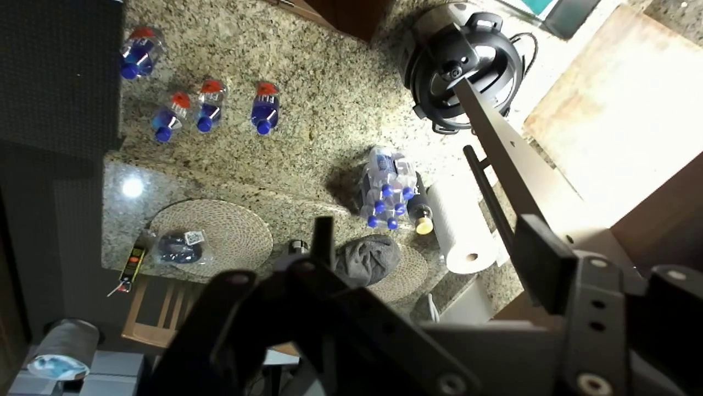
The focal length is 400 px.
Length of the paper towel roll at pixel (467, 243) in m? Answer: roughly 0.3 m
Could a parallel gripper set to 0.1 m close around the paper towel roll at pixel (467, 243)? Answer: no
Checking: how far is the paper towel roll at pixel (467, 243) from my camera right now in m? Answer: roughly 1.2 m
what is distance of the grey cloth at pixel (367, 260) to the camera
Use m. Answer: roughly 1.3 m
